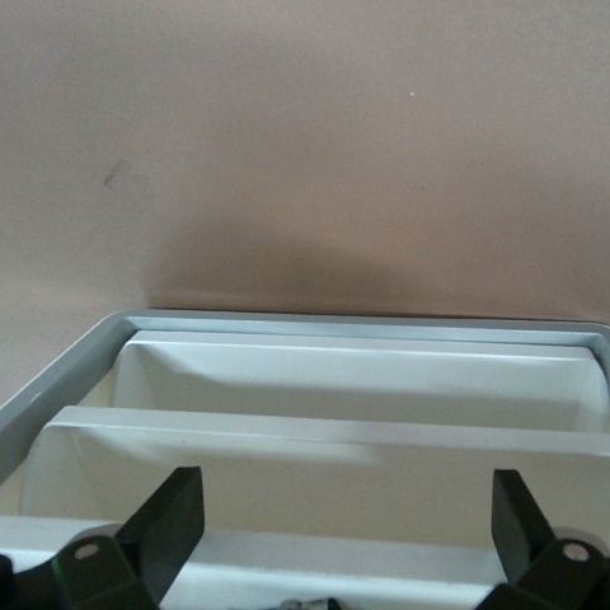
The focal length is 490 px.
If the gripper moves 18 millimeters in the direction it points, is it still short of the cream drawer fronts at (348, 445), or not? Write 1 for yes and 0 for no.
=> 1
